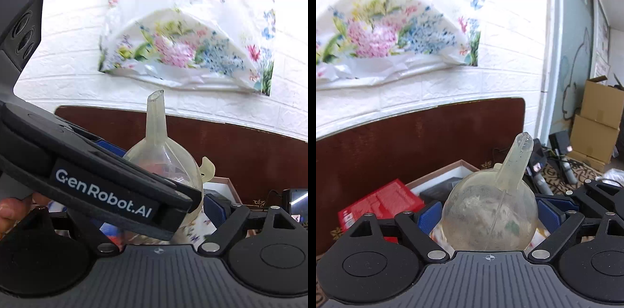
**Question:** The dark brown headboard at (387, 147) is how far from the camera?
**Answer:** 34.9 cm.

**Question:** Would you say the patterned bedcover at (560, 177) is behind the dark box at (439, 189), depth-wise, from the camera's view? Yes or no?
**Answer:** Yes.

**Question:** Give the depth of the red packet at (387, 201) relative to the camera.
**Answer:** 25.4 cm.

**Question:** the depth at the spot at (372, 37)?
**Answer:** 22.4 cm.

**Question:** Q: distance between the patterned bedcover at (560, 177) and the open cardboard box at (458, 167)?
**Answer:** 36.5 cm.

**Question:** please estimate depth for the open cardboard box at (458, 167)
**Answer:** 41.9 cm.

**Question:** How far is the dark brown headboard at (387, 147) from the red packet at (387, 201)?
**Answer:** 13.7 cm.

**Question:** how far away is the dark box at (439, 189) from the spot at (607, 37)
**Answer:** 256.8 cm.

